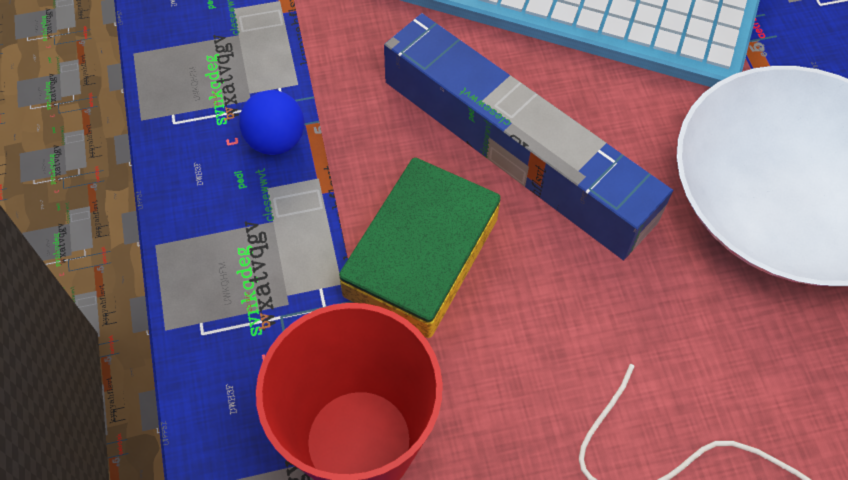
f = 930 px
Question: What's the z-distance of the sponge located at 421,245 from the camera?
Answer: 22.2 inches

Question: Need depth of the bowl located at 773,170 from the camera.
Answer: 24.6 inches

Question: Of the spot at 646,114 and the spot at 343,270, which is a longer way from the camera?
Answer: the spot at 646,114

Question: Depth reading at the spot at 176,218?
Answer: 24.0 inches

Question: Distance, the bowl located at 773,170 to the cup located at 349,393?
Answer: 12.6 inches

